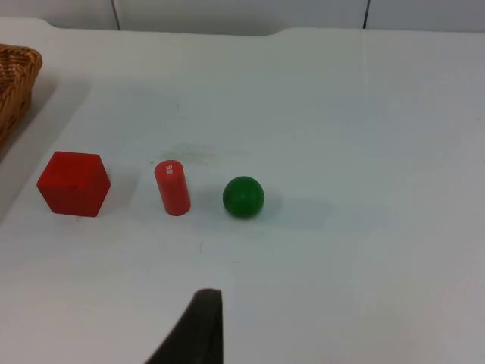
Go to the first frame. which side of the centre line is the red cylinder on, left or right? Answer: left
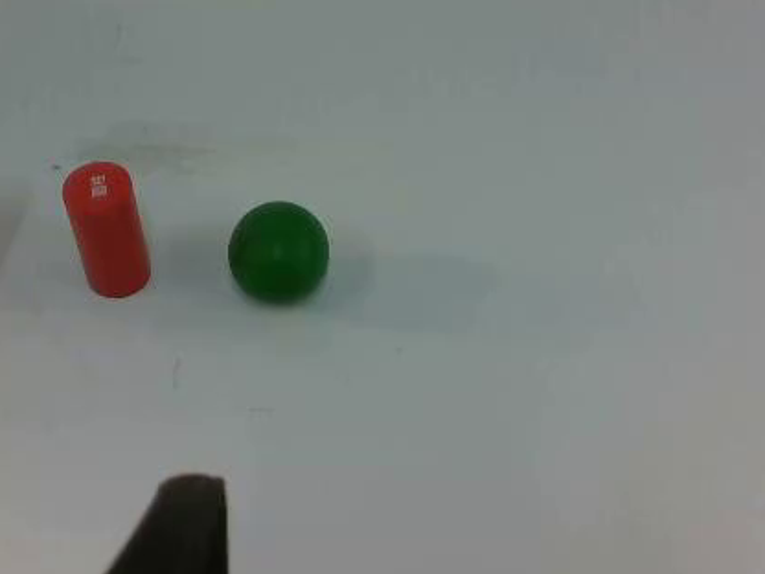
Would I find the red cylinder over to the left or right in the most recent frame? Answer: left
